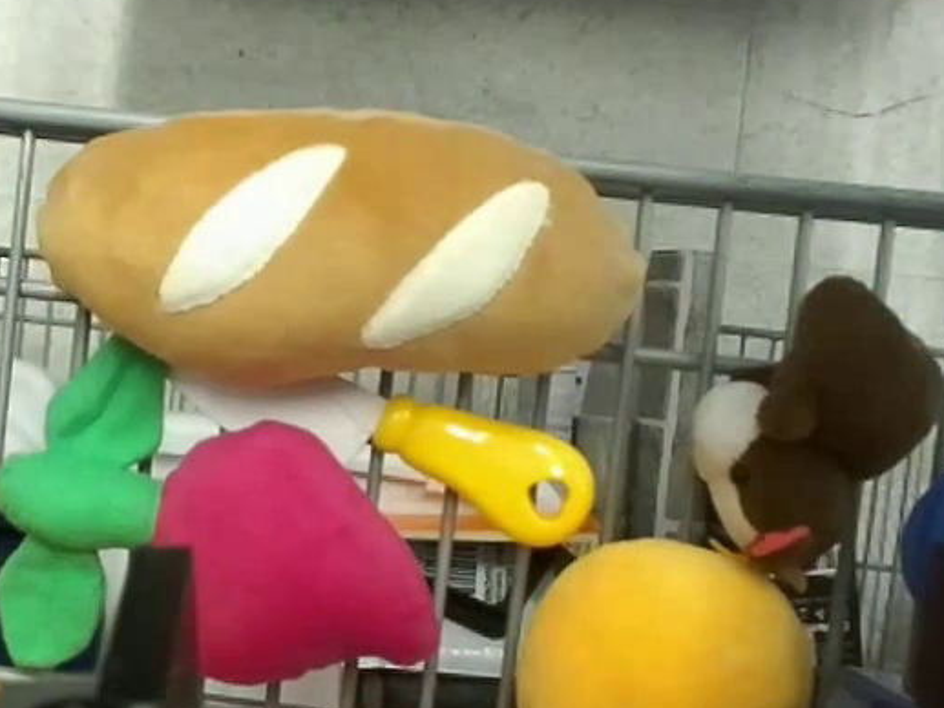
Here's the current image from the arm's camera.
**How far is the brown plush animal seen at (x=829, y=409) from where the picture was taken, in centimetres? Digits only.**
30.1

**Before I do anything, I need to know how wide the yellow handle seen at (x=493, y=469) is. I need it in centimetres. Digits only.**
2.3

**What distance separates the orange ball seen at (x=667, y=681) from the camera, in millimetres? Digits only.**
291

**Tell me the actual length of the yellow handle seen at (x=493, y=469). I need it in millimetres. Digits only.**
56

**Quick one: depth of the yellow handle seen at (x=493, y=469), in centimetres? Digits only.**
33.1

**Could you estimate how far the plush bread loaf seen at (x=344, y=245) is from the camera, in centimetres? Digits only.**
29.0

